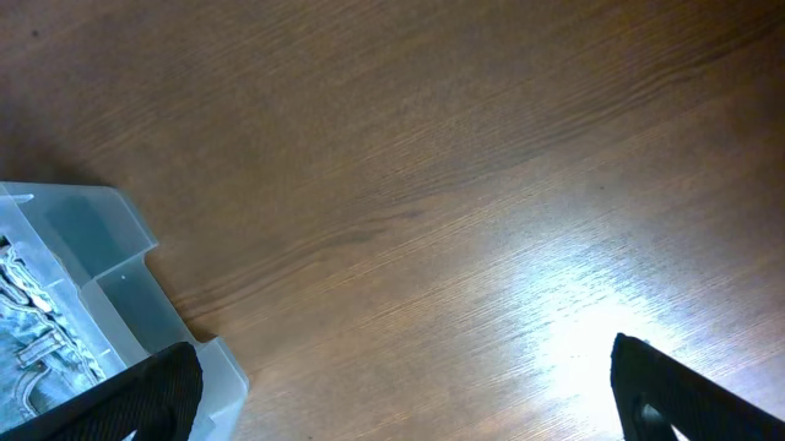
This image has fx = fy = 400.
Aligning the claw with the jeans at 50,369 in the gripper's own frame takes 9.5 inches to the left and 5.6 inches down.
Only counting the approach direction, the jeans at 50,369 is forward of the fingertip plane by 5.4 inches.
